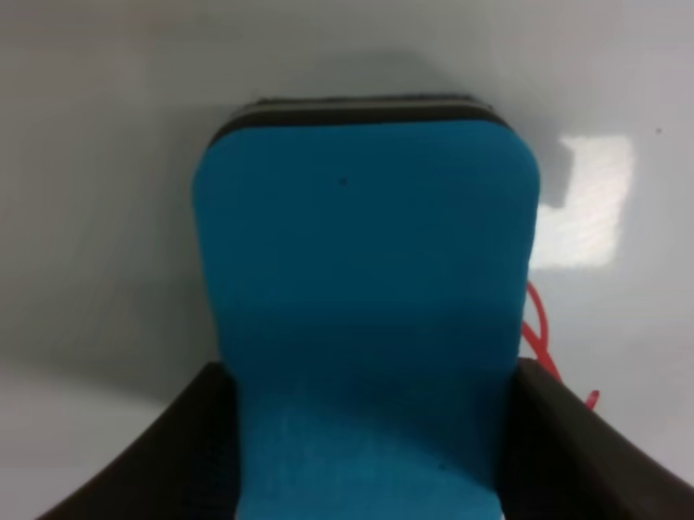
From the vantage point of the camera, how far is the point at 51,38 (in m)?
0.103

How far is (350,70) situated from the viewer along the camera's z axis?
106mm

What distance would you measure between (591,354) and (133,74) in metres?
0.101

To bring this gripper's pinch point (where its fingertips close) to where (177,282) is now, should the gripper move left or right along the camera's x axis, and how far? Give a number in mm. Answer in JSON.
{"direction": "left", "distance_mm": 36}

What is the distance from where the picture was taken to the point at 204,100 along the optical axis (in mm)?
108

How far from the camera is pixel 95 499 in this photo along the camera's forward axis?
0.251 feet

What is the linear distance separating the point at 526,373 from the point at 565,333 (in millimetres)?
24

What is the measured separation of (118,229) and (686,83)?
3.94 inches

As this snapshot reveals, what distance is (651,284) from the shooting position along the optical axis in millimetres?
126

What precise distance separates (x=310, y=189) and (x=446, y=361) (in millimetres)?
36

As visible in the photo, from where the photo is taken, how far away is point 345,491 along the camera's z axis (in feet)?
0.383

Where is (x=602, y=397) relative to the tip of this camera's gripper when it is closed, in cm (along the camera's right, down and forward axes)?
(4.9, -0.3, 1.7)

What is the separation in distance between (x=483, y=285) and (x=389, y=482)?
4.1cm

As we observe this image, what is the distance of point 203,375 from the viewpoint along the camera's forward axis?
4.32 inches

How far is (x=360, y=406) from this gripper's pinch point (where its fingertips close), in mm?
12

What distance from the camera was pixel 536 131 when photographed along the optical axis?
0.112 meters

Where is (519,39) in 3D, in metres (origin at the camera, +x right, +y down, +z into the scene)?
(0.028, -0.036, 0.105)

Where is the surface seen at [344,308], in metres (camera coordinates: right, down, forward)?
(0.000, 0.007, 0.102)

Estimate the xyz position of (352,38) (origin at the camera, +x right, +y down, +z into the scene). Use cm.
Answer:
(0.1, -3.6, 10.4)

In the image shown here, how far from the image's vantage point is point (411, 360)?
0.106 meters

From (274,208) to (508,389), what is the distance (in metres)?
0.050
